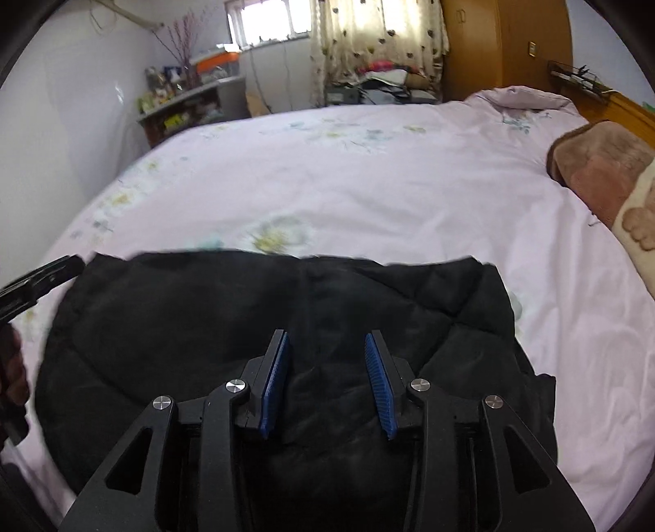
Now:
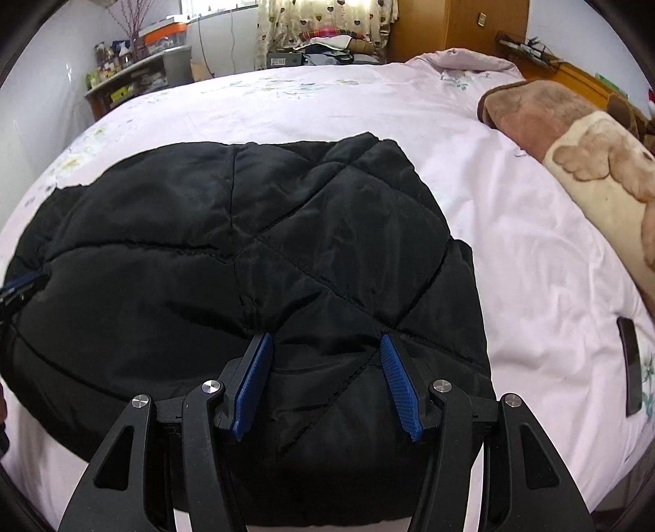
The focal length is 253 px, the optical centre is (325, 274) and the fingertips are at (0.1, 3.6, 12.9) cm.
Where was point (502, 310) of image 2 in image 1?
[565, 437]
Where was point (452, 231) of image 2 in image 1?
[530, 346]
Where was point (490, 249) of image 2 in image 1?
[567, 362]
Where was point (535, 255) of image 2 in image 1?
[604, 359]
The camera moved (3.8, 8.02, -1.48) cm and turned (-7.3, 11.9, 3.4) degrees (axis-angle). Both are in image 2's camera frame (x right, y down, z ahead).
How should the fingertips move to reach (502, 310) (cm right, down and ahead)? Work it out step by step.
In image 1: (565, 437)
Lens distortion: too large to triangulate
Depth by eye ≈ 17.9 cm
Right of the camera ≈ 15.4 cm
Down from the camera ≈ 3.2 cm
Offset = (right, down, depth) - fingertips = (15.4, 3.2, 17.9) - (0.1, 3.6, 12.9) = (15.3, -0.4, 5.0) cm
Between the fingers? no
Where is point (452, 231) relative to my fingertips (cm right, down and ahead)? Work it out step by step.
In image 1: (530, 346)
Lens distortion: too large to triangulate
Depth by eye ≈ 23.2 cm
Right of the camera ≈ 12.9 cm
Down from the camera ≈ -4.5 cm
Offset = (right, down, depth) - fingertips = (12.9, -4.5, 23.2) - (0.1, 3.6, 12.9) = (12.8, -8.1, 10.3) cm
Between the fingers? no
